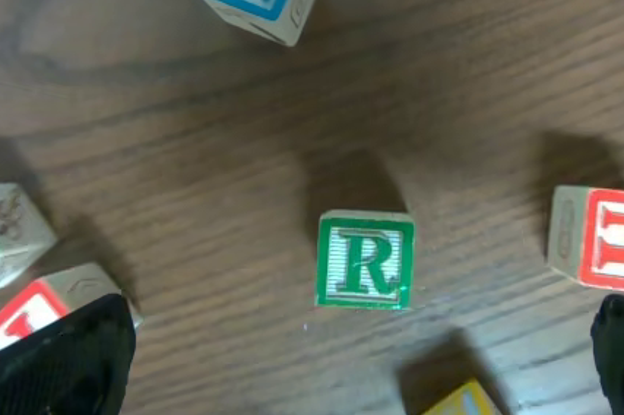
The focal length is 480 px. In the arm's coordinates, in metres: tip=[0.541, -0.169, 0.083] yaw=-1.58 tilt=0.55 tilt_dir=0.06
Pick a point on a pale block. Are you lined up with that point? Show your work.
Pale block: pixel (65, 291)
Going straight down, the gripper lands at: (362, 279)
Error right in the picture ≈ -0.100 m
Error up in the picture ≈ -0.008 m
Picture right, in the arm's axes = (cos(yaw), sin(yaw)) = (cos(-1.58), sin(-1.58)) = (-0.009, -1.000)
Picture up, in the arm's axes = (-sin(yaw), cos(yaw)) = (1.000, -0.009)
Move = error right · picture right + error up · picture up = -0.100 · (-0.009, -1.000) + (-0.008) · (1.000, -0.009) = (-0.007, 0.100) m
New position = tip + move = (0.541, -0.169) + (-0.007, 0.100) = (0.534, -0.069) m
Length of the move = √((-0.007)² + 0.100²) = 0.100 m
Lined up (within 0.02 m)? 0.100 ≥ 0.02, so no
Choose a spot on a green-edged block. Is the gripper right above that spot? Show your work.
Green-edged block: pixel (366, 237)
Going straight down, the gripper lands at: (362, 279)
Error right in the picture ≈ 0.001 m
Error up in the picture ≈ 0.013 m
Picture right, in the arm's axes = (cos(yaw), sin(yaw)) = (cos(-1.58), sin(-1.58)) = (-0.009, -1.000)
Picture up, in the arm's axes = (-sin(yaw), cos(yaw)) = (1.000, -0.009)
Move = error right · picture right + error up · picture up = 0.001 · (-0.009, -1.000) + 0.013 · (1.000, -0.009) = (0.013, -0.001) m
New position = tip + move = (0.541, -0.169) + (0.013, -0.001) = (0.554, -0.170) m
Length of the move = √(0.013² + (-0.001)²) = 0.013 m
Lined up (within 0.02 m)? 0.013 < 0.02, so yes
